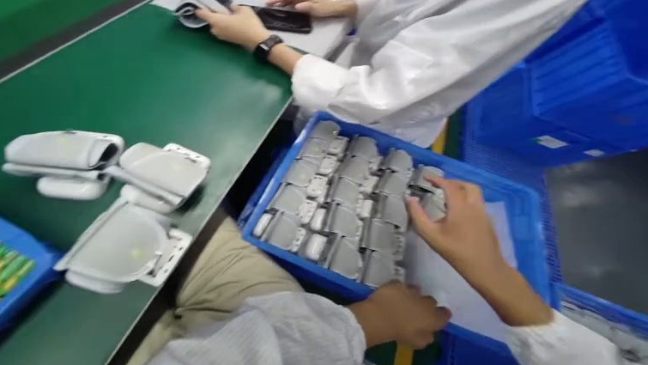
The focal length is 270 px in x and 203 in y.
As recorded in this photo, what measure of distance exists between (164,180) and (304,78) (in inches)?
10.92

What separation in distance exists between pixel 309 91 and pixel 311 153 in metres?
0.21

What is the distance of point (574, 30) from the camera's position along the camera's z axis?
1.38m

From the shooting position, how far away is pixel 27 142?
18.0 centimetres

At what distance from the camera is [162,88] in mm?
410

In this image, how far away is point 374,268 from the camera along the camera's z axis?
0.57 m

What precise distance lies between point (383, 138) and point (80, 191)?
2.012 feet

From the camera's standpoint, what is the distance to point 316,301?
1.395 feet

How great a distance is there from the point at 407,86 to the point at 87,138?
1.206 feet

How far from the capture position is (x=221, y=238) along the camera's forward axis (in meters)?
0.43

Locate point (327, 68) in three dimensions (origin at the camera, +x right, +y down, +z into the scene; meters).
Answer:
(0.009, -0.222, 0.382)

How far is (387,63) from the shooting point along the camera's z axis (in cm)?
36.2

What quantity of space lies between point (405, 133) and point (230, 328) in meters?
0.61

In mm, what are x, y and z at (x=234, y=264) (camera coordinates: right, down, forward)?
(-131, 156, 411)

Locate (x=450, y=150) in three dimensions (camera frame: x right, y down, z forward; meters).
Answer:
(0.675, -0.256, 1.743)

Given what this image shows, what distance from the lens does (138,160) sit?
0.21 metres

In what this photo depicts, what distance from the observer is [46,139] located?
7.43 inches
